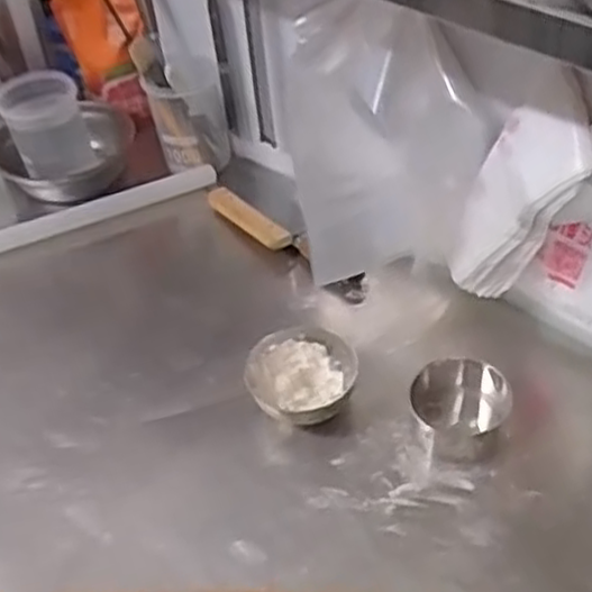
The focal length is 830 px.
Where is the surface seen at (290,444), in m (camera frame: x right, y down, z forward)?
(-0.005, 0.153, 0.845)

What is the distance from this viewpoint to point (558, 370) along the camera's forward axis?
88.6 centimetres

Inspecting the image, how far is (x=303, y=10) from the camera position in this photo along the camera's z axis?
34.54 inches

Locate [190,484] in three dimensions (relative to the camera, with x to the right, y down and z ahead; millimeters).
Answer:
(-104, 189, 824)

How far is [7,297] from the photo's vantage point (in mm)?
1123

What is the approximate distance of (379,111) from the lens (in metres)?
0.811

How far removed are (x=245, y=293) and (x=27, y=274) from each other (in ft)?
0.956

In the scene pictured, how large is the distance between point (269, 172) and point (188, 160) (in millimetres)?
109

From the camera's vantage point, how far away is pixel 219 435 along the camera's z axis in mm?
866

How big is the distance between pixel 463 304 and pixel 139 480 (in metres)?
0.413

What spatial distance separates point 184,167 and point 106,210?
12.0 centimetres

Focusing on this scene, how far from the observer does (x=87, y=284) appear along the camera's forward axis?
1110mm

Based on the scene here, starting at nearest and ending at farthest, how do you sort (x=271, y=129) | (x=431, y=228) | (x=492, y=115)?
(x=492, y=115) < (x=431, y=228) < (x=271, y=129)

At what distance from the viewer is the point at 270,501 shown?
2.586 feet

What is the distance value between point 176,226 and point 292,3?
0.349 m

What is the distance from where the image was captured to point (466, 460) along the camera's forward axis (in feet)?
2.519

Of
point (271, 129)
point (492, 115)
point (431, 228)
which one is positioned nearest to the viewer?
point (492, 115)

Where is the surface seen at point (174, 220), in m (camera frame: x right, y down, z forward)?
(-0.158, -0.097, 1.131)

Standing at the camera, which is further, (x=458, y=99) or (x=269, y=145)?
(x=269, y=145)

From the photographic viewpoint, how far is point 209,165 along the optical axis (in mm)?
1137

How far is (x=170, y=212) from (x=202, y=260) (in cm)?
9.0

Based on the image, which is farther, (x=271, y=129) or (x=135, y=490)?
(x=271, y=129)
